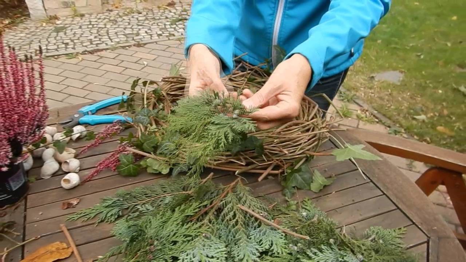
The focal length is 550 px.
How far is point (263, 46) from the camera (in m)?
1.60
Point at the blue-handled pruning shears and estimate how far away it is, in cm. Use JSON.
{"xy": [94, 119], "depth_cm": 151.7}
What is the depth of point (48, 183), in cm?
130.5
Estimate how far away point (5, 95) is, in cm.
115.6
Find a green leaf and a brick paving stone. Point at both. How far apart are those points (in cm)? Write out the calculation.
Green leaf: pixel (354, 153), depth ≈ 122.3 cm
Brick paving stone: pixel (98, 88), depth ≈ 300.1 cm
Gap across the image ≈ 103.7 cm
Depth gap = 300.1 − 122.3 = 177.8 cm
Distance = √(gap across the image² + depth gap²) = √(103.7² + 177.8²) = 205.8 cm
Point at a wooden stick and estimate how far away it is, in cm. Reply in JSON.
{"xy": [272, 223], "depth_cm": 114.7}
